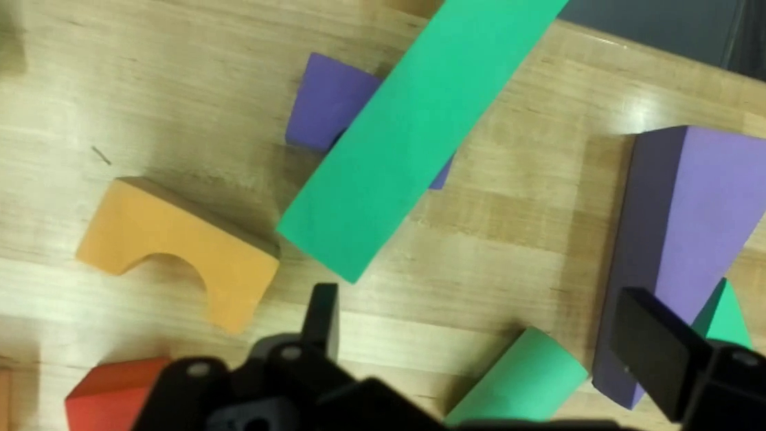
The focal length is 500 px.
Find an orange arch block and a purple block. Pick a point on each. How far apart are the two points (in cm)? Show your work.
Orange arch block: pixel (180, 230), depth ≈ 21.0 cm
Purple block: pixel (330, 103), depth ≈ 21.5 cm
Offset across the image ≈ 8.2 cm
Depth offset = 21.5 - 21.0 = 0.5 cm
Total distance = √(offset across the image² + depth offset²) = √(8.2² + 0.5²) = 8.2 cm
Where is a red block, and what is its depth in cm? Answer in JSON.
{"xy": [107, 419], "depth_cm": 21.5}
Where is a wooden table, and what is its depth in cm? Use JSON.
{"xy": [516, 226], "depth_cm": 28.1}
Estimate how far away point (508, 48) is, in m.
0.181
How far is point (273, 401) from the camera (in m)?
0.109
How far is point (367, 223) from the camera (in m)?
0.184
